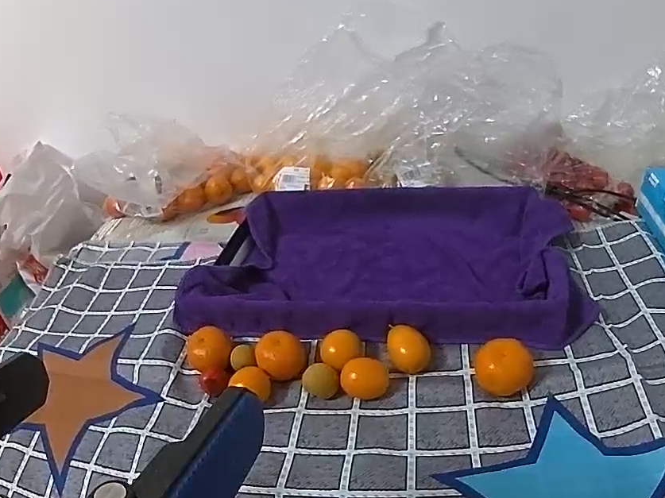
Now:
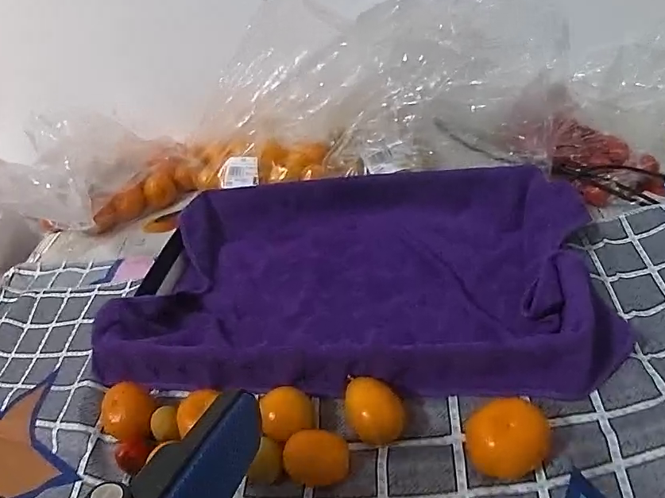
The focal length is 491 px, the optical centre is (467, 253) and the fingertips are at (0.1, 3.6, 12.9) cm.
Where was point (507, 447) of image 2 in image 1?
[501, 369]
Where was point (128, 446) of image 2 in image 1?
[211, 372]
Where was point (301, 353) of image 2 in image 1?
[352, 309]
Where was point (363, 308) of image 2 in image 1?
[396, 287]
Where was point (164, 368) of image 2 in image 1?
[240, 319]
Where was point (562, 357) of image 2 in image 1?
[544, 318]
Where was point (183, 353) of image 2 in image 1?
[260, 305]
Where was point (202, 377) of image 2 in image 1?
[273, 325]
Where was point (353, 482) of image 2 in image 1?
[389, 398]
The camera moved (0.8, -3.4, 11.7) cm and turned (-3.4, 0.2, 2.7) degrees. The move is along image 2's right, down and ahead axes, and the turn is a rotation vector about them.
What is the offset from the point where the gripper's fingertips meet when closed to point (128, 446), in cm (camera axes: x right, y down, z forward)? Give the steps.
Match in image 1: (211, 372)
Lens distortion: too large to triangulate
Depth ≈ 22.8 cm
Right of the camera ≈ -20.6 cm
Down from the camera ≈ 11.7 cm
Offset = (right, down, depth) - fingertips = (-20.6, 11.7, 22.8) - (0.1, 3.6, 12.9) = (-20.7, 8.1, 9.9) cm
Between the fingers? no
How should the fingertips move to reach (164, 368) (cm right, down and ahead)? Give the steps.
Match in image 1: (240, 319)
Lens distortion: too large to triangulate
Depth ≈ 27.2 cm
Right of the camera ≈ -19.9 cm
Down from the camera ≈ 7.6 cm
Offset = (right, down, depth) - fingertips = (-19.9, 7.6, 27.2) - (0.1, 3.6, 12.9) = (-20.0, 4.0, 14.3) cm
Between the fingers? no
